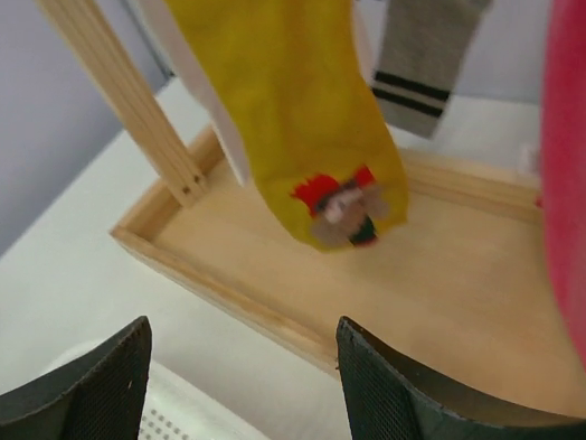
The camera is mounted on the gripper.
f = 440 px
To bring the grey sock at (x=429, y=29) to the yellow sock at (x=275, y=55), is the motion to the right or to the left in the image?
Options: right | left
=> left
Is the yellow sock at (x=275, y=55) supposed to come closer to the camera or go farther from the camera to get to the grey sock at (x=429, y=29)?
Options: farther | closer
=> farther
